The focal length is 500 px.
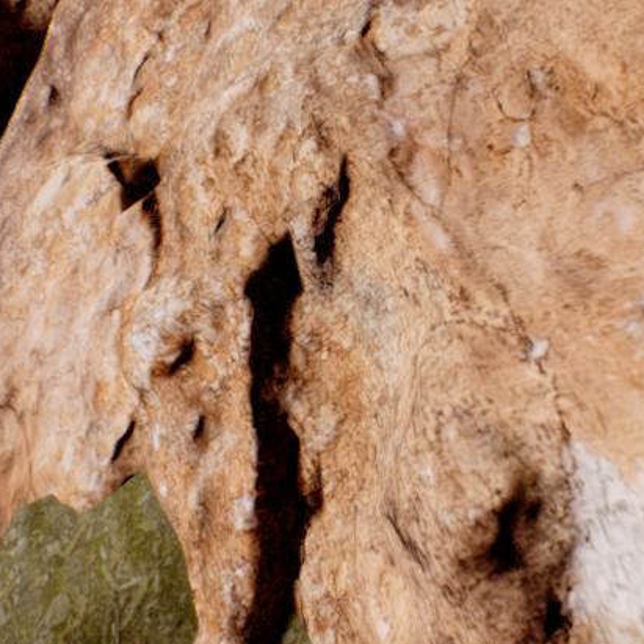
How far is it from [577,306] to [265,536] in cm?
1082

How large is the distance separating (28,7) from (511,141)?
127 feet

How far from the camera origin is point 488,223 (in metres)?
11.8

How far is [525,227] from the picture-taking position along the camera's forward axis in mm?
11393

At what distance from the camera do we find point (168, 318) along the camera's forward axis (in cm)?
1666

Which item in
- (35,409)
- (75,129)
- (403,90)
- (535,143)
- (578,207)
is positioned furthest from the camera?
(75,129)

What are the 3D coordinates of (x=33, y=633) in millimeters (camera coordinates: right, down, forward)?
(-8622, 9310, 18213)

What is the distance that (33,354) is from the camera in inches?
869

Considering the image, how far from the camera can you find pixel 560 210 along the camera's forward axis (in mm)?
11232

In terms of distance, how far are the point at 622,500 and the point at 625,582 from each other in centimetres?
138

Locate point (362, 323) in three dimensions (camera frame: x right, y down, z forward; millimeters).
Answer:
(1224, -24, 14465)

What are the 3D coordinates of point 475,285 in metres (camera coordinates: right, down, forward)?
(3.54, -0.85, 11.14)

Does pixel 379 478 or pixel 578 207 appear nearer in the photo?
pixel 578 207

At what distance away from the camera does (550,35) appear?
40.4 ft

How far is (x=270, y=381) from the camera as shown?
1543 cm

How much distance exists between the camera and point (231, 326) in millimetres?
15803

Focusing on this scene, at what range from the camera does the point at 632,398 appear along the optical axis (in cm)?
920

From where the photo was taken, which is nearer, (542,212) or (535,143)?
(542,212)

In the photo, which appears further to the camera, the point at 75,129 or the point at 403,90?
the point at 75,129

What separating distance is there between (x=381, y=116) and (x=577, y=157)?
5534 mm

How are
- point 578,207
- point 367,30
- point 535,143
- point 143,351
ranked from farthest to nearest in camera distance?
point 143,351
point 367,30
point 535,143
point 578,207

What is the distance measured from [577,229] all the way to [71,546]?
18539mm

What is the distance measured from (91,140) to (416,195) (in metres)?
19.4
